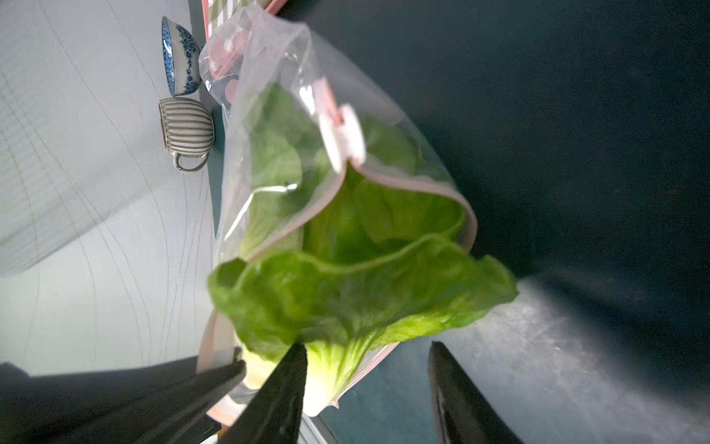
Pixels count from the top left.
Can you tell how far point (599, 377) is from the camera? 3.8 in
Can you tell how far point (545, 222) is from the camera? 4.1 in
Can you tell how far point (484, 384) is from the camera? 5.2 in
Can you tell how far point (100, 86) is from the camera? 19.0 in
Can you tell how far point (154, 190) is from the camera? 22.0 in
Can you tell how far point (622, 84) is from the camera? 3.3 in
